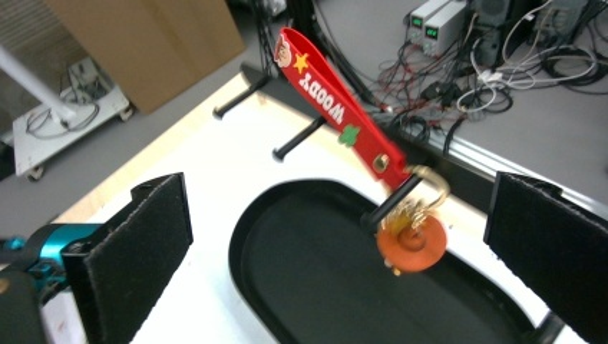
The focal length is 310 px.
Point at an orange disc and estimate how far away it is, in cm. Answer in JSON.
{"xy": [412, 251], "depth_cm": 18.6}
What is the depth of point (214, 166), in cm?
45.1
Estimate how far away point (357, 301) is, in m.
0.288
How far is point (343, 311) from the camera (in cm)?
28.6
